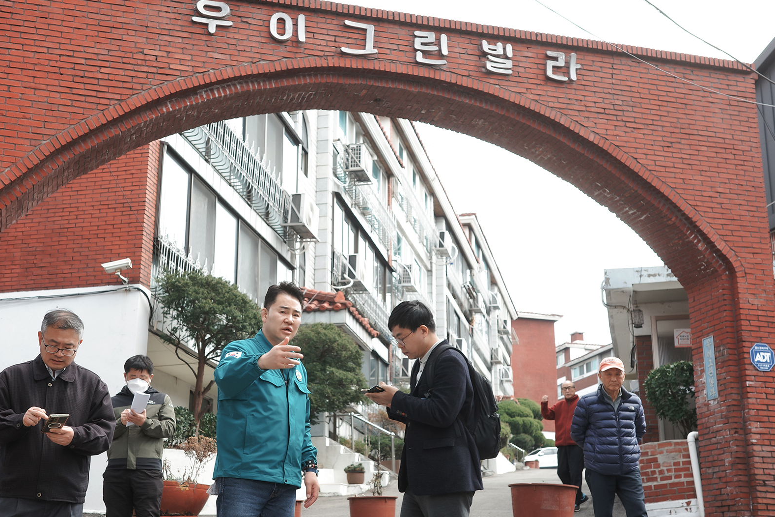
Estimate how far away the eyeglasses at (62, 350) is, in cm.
462.9
